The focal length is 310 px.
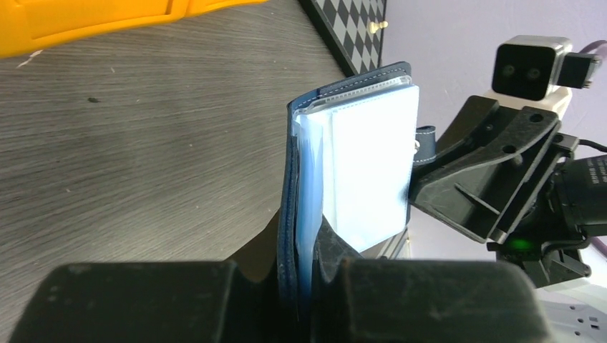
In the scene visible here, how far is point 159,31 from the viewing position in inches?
9.45

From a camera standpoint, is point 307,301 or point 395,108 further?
point 395,108

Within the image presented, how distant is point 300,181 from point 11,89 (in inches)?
6.90

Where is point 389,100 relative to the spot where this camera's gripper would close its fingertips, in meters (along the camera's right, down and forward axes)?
(0.045, -0.053, 0.001)

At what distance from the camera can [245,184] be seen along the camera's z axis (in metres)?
0.32

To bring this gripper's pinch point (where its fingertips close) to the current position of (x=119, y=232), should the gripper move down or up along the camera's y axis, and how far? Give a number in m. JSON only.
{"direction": "down", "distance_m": 0.023}

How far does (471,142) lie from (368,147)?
0.10m

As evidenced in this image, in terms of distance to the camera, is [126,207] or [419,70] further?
[419,70]

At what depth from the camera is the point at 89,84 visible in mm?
196

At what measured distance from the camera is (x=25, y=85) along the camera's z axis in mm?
170

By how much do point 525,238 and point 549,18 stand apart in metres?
0.54

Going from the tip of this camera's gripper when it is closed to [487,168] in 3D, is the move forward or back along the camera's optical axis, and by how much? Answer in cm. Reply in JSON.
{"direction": "forward", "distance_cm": 4.9}

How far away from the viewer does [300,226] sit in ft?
0.29

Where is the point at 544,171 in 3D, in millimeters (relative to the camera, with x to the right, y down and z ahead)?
(164, -1, 208)

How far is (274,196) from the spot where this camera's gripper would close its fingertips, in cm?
21.1

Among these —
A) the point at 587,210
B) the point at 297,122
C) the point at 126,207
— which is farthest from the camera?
the point at 587,210

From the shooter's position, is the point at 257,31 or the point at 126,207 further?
the point at 257,31

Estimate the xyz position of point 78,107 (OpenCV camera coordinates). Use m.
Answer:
(-0.140, -0.040, 0.191)

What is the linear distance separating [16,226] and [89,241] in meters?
0.04

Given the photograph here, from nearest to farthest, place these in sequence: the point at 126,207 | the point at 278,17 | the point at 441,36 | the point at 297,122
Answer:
the point at 297,122 < the point at 126,207 < the point at 278,17 < the point at 441,36

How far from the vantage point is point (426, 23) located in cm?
68.2

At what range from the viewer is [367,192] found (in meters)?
0.17

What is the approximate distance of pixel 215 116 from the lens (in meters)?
0.29

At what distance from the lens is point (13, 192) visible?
6.46 inches

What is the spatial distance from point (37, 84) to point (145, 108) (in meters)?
0.06

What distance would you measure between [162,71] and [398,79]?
0.18 metres

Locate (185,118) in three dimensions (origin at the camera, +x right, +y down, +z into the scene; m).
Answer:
(-0.099, -0.045, 0.258)
